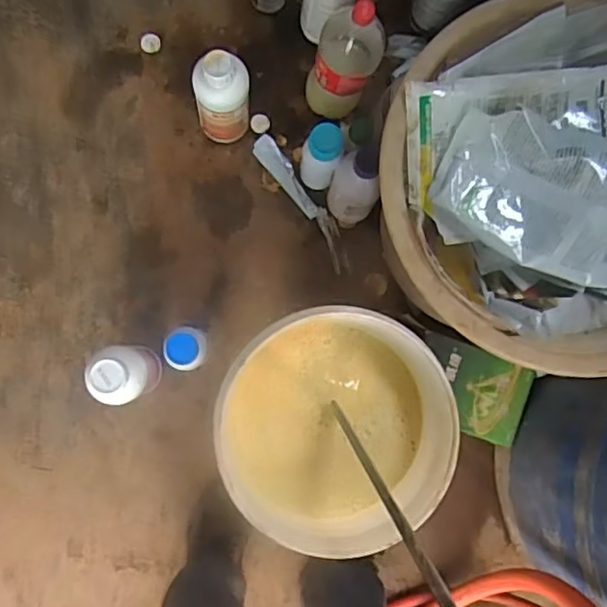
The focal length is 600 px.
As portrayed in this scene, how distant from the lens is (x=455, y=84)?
2.426 ft

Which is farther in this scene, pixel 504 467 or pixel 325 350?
pixel 504 467

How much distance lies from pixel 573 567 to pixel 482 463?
28.1 cm

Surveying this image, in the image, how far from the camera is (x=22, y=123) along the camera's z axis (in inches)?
43.01

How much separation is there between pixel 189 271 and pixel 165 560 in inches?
20.13

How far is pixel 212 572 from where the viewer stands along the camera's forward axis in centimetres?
91.2

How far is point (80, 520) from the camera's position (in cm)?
104.7

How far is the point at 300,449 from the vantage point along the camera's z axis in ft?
2.865

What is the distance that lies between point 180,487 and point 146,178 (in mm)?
559

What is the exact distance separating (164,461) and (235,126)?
2.002ft

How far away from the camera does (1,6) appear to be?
1.097 m

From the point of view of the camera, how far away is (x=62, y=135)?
1.092 metres

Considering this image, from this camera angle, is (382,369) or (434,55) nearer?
(434,55)

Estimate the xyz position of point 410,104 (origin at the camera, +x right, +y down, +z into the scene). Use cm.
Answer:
(13.2, -24.5, 74.1)

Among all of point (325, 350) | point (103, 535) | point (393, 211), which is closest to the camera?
point (393, 211)

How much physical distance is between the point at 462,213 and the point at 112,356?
0.522m

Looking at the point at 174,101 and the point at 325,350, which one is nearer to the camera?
the point at 325,350

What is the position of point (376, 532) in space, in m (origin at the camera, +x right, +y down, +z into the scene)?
(0.093, 0.293, 0.771)

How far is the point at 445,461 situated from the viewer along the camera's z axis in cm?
77.4

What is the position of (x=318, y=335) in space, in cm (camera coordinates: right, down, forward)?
(2.2, 4.7, 87.3)

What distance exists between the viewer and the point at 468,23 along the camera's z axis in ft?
2.491

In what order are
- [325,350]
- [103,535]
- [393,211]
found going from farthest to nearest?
[103,535] → [325,350] → [393,211]

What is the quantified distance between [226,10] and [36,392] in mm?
778
